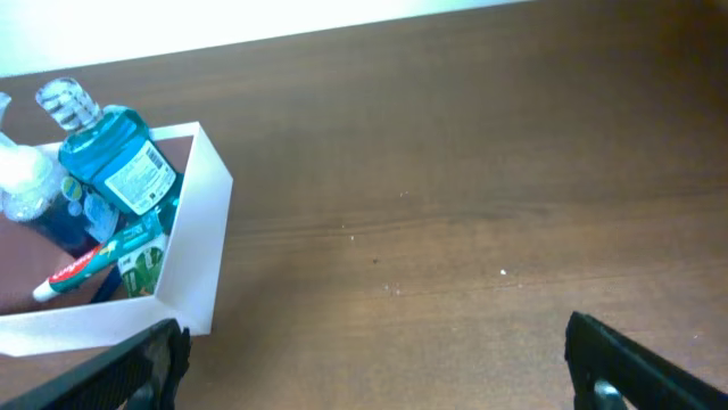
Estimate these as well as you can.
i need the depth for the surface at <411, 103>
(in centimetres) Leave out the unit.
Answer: 50.3
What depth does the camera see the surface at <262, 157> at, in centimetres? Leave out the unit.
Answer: 47.3
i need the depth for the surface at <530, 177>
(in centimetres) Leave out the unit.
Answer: 40.8
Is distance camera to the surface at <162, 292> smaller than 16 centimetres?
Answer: No
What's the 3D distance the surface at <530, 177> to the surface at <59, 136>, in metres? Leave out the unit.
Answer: 0.659
